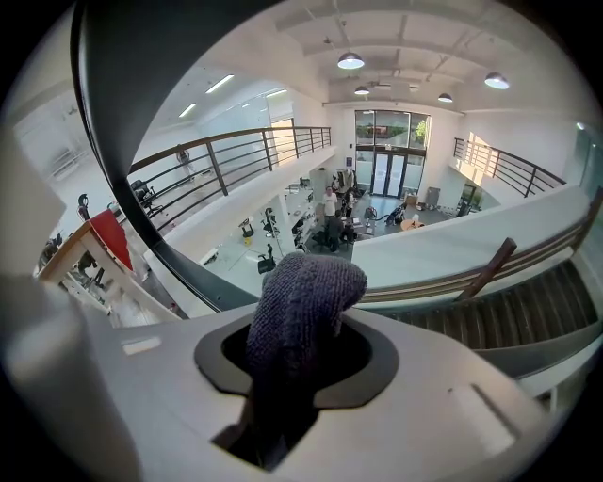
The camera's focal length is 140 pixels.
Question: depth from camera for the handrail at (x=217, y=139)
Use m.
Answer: 1.56 meters.

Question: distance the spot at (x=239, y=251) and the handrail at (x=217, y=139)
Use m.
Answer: 4.55 meters.

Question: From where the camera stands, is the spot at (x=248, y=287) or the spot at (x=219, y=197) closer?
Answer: The spot at (x=219, y=197).

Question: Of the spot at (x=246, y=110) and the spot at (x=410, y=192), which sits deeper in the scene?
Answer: The spot at (x=410, y=192).

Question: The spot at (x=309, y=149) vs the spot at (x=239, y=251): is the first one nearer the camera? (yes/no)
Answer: Yes.

